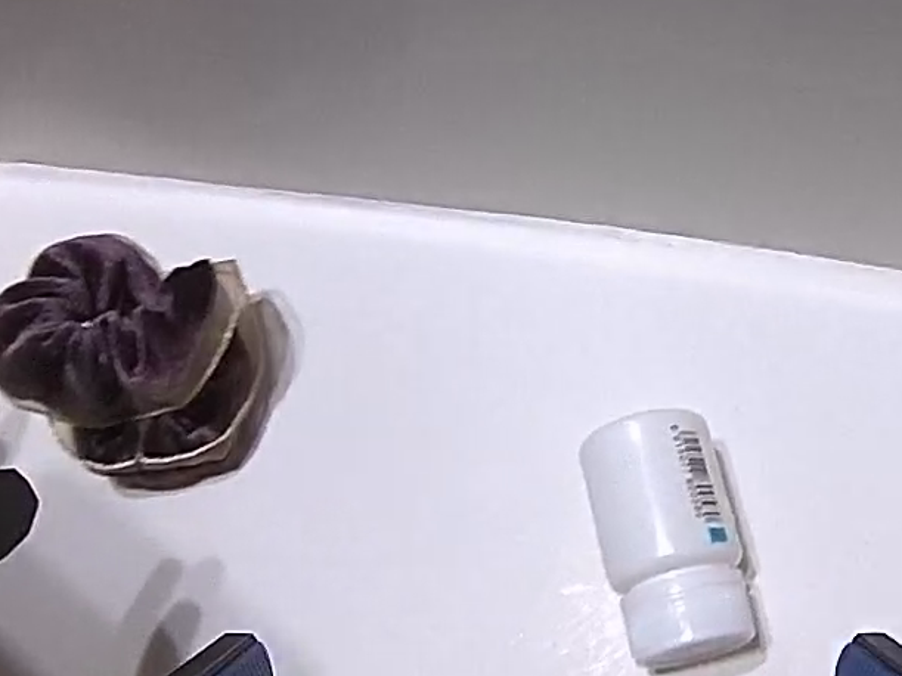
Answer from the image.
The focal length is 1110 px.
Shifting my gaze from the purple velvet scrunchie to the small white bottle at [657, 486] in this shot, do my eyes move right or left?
right
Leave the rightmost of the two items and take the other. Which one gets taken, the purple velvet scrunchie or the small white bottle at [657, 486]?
the purple velvet scrunchie
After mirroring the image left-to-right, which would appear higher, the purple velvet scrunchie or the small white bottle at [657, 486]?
the purple velvet scrunchie
